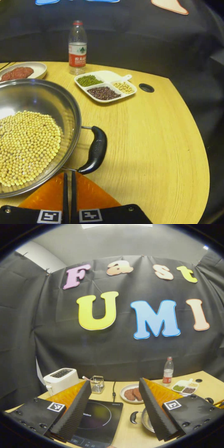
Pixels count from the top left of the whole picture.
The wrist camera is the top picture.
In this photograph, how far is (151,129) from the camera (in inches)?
11.52

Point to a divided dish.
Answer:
(104, 86)

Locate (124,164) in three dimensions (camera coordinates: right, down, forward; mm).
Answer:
(26, 100, 214)

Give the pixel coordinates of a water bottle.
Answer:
(77,48)

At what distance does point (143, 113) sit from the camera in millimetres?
329

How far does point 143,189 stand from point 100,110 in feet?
0.695

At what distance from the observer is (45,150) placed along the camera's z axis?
0.601 feet

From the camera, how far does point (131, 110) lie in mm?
330

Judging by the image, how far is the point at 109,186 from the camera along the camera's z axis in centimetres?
17.7

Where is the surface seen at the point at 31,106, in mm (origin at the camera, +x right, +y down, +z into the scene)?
(-166, -15, 241)

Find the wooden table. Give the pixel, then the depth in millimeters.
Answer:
[156,154], 243 millimeters

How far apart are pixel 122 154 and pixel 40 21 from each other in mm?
610

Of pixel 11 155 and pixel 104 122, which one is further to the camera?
pixel 104 122

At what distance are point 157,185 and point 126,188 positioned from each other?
0.061 m

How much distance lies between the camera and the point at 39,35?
42.3 centimetres

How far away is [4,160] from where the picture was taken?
14.8 cm

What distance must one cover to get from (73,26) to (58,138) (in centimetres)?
38.6

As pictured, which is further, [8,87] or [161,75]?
[161,75]

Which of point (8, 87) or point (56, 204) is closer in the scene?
point (56, 204)

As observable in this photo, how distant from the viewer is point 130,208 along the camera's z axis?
0.068 metres
